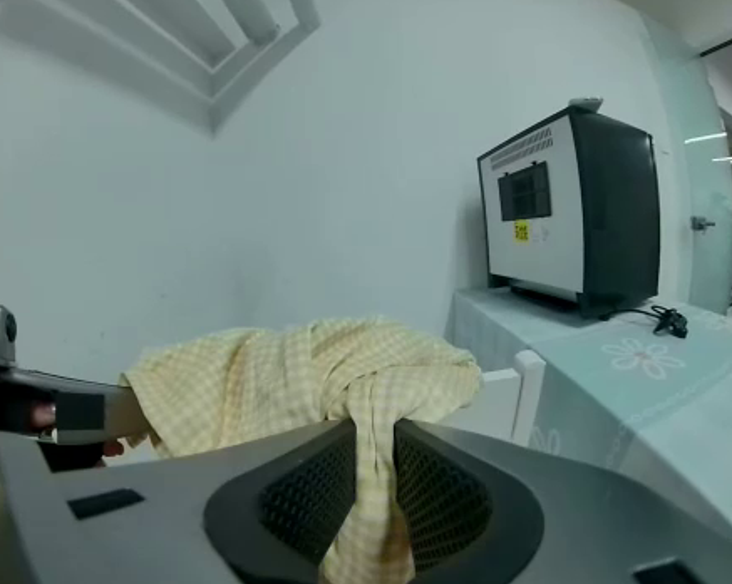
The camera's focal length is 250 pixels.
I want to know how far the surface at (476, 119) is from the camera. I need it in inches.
33.3 in.
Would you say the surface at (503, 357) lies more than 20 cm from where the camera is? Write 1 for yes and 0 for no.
1
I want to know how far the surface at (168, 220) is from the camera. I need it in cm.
70.0 cm.
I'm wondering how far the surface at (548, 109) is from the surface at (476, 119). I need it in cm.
36.0 cm.
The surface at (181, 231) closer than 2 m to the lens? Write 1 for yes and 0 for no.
1
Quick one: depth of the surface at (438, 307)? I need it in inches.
39.6 in.
